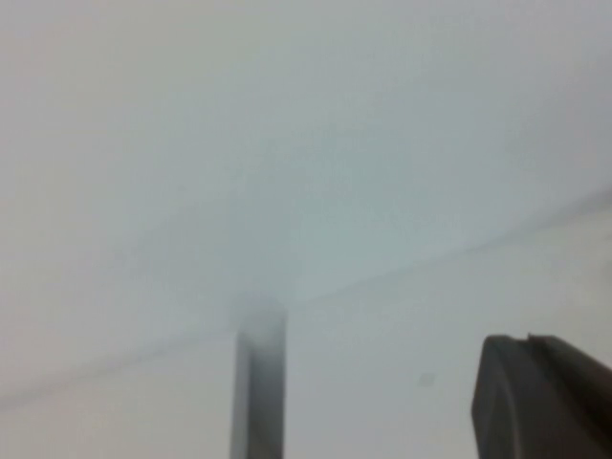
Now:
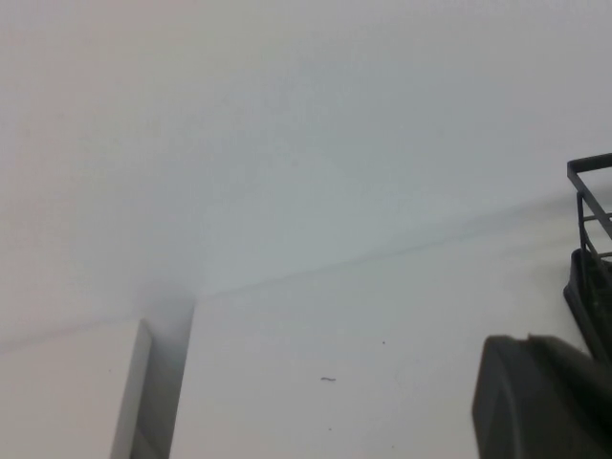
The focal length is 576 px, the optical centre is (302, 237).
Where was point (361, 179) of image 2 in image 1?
[459, 147]
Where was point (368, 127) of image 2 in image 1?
[462, 94]
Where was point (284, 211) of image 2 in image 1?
[382, 189]
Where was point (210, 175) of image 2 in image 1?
[307, 162]
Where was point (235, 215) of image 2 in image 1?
[335, 198]
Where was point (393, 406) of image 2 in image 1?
hidden
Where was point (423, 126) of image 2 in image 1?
[521, 86]
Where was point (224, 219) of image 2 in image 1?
[324, 202]
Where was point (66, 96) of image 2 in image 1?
[169, 105]
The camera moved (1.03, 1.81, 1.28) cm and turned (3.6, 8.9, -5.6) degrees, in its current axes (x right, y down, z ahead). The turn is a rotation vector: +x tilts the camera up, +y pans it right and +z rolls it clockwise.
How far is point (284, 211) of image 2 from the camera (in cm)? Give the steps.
Same point in image 1: (382, 189)
Lens distortion: small
Without the rotation = (382, 189) rotated by (-3.6, -8.9, 5.6) degrees = (295, 229)
Parallax in y = 229 - 211 = 18 px
Pixels from centre = 229 - 237 = -8 px
Depth = (focal length * move down - pixels from centre * move ahead) / parallax = (576 * 1.81 - (-8) * 1.28) / 18 = (1042.56 - (-10.24)) / 18 = 1052.8 / 18 = 58.5 cm
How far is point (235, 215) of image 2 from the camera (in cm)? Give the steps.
Same point in image 1: (335, 198)
Lens distortion: small
Without the rotation = (335, 198) rotated by (-3.6, -8.9, 5.6) degrees = (247, 233)
Parallax in y = 233 - 215 = 18 px
Pixels from centre = 233 - 237 = -4 px
Depth = (focal length * move down - pixels from centre * move ahead) / parallax = (576 * 1.81 - (-4) * 1.28) / 18 = (1042.56 - (-5.12)) / 18 = 1047.68 / 18 = 58.2 cm
